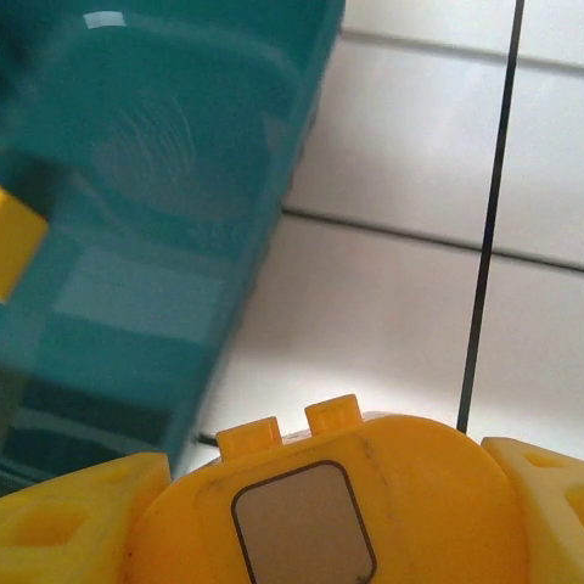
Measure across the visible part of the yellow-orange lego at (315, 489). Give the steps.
Physical size: about 5.3 cm
Endpoints: (167, 489), (512, 489)
Apparent size = 512 - 167 = 345 px
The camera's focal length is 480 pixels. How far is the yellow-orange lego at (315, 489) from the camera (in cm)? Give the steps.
Depth = focal length * physical size / apparent size = 480 * 5.3 / 345 = 7.4 cm
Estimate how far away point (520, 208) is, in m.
0.206
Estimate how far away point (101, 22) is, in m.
0.234
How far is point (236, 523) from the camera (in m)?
0.072
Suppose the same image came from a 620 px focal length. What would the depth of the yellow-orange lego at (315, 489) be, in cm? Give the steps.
Depth = focal length * physical size / apparent size = 620 * 5.3 / 345 = 9.5 cm
